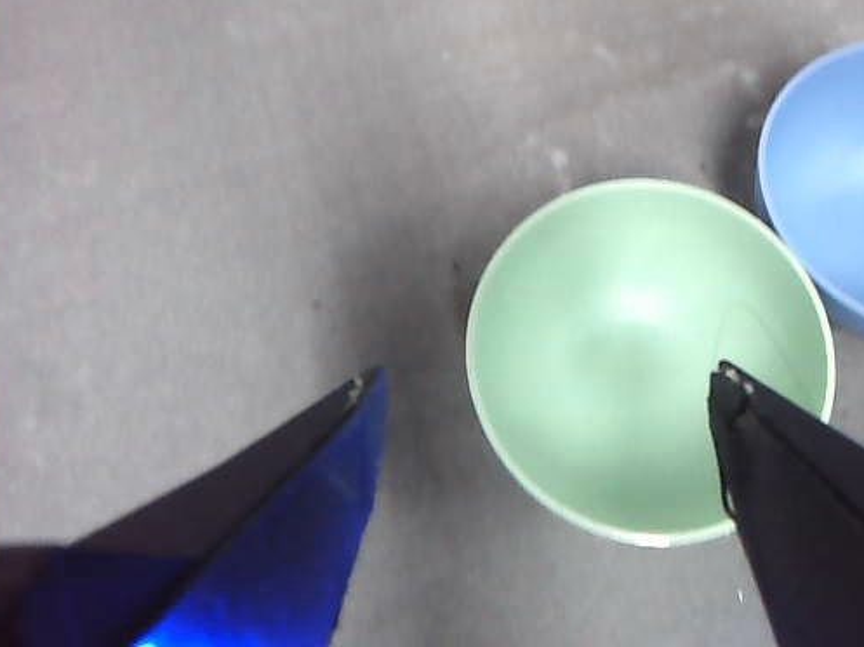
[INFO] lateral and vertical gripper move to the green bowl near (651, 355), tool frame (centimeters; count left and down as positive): [-5.0, 12.4]
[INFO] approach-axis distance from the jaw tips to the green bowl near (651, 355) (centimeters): 23.1
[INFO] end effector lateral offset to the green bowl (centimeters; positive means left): -5.0
